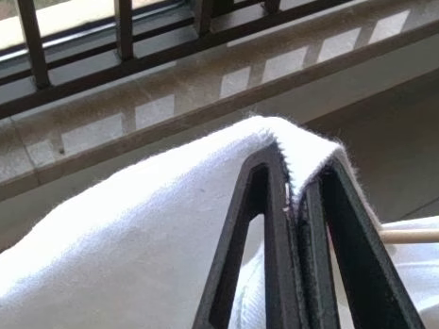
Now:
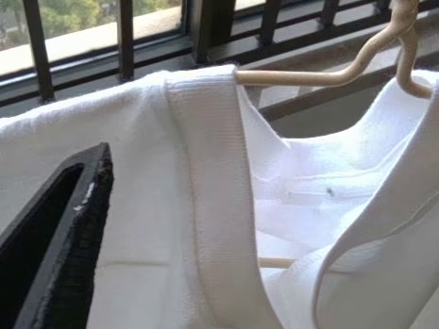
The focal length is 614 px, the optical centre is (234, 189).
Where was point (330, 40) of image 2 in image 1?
[339, 5]
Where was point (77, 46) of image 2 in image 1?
[70, 18]
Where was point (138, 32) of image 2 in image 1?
[136, 2]
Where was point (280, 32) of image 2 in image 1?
out of view
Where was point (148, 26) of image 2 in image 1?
out of view
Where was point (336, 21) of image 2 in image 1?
out of view
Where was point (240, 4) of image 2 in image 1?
out of view
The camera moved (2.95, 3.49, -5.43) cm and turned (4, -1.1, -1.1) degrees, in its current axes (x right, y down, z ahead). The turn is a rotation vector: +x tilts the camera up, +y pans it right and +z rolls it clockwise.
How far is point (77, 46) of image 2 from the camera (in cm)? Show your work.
Same point in image 1: (70, 18)
Lens distortion: small
Without the rotation = (70, 18) rotated by (-4, 1.1, 1.1) degrees = (88, 61)
Parallax in y = 61 - 46 = 15 px
Pixels from centre = 61 - 189 = -128 px
Depth = (focal length * move down - pixels from centre * move ahead) / parallax = (614 * 3.49 - (-128) * (-5.43)) / 15 = (2142.86 - 695.04) / 15 = 1447.82 / 15 = 96.5 cm
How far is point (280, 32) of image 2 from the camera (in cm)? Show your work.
Same point in image 1: out of view, so can't triangulate
Depth: about 104.3 cm
